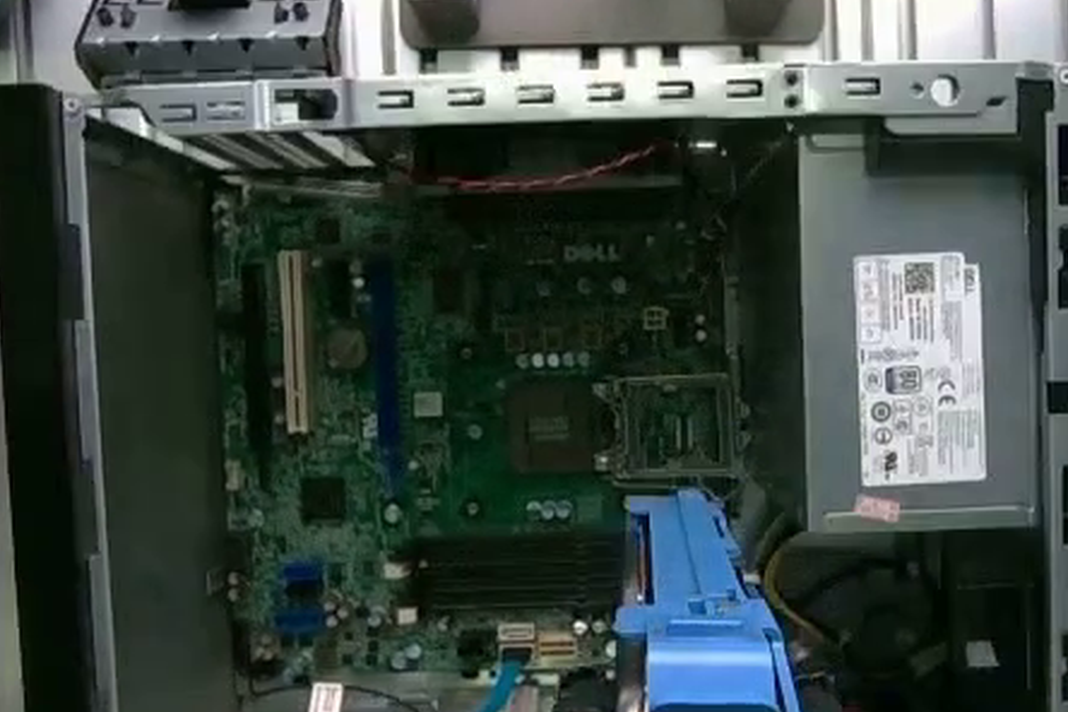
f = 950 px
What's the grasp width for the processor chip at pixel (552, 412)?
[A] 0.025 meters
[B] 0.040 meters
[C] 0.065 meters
B
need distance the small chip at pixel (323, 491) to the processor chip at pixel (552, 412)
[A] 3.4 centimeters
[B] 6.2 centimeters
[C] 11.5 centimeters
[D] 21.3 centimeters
C
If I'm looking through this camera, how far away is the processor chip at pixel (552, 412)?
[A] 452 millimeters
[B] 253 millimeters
A
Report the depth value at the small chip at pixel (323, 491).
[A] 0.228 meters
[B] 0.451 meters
B
